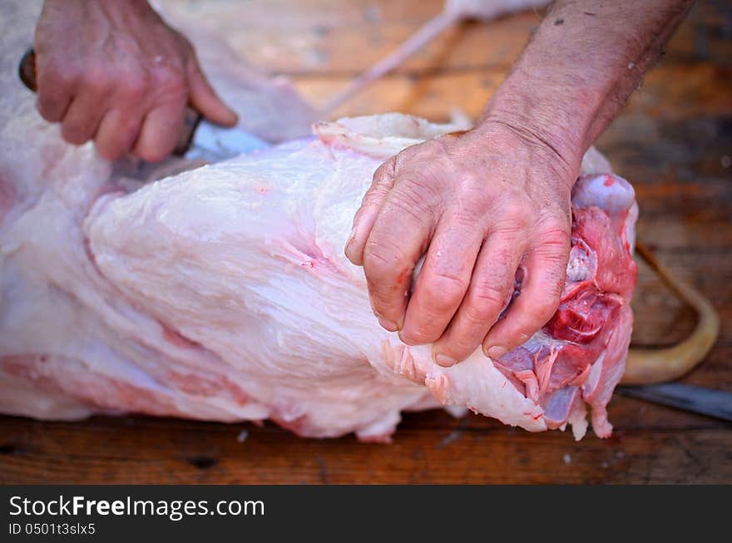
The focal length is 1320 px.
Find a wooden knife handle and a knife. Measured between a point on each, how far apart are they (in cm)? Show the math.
Wooden knife handle: at (187, 121), depth ≈ 84.4 cm
Knife: at (190, 133), depth ≈ 84.8 cm
Difference across the image ≈ 0.7 cm
Depth difference = 84.8 - 84.4 = 0.4 cm
Distance = √(difference across the image² + depth difference²) = √(0.7² + 0.4²) = 0.8 cm
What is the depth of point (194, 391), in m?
0.819
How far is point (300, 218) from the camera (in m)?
0.704
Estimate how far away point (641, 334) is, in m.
0.921
